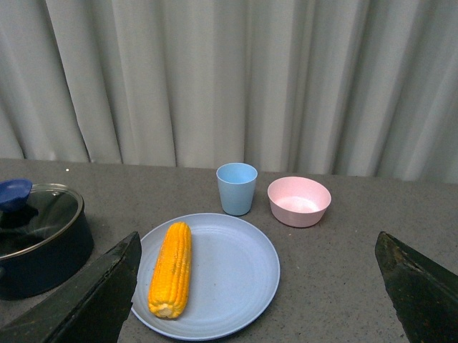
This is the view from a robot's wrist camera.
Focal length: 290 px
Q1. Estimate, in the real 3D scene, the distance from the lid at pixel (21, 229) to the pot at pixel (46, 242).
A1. Around 7 in

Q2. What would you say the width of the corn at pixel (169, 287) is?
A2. Around 2 in

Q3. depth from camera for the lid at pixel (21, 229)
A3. Around 19 in

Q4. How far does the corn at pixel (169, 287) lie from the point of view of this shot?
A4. Around 14 in

